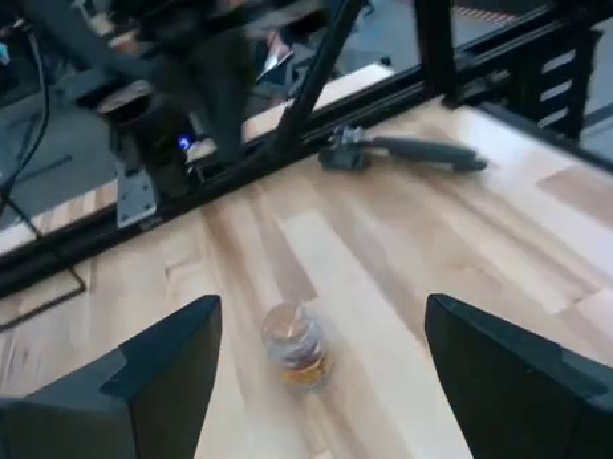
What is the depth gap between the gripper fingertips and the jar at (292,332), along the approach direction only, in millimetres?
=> 147 millimetres
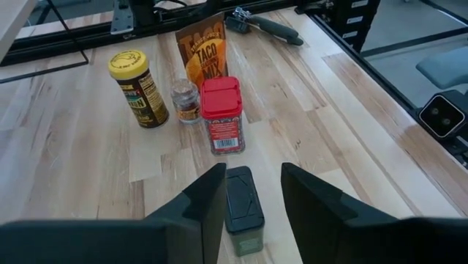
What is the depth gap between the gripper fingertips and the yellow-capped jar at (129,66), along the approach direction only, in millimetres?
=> 199 millimetres
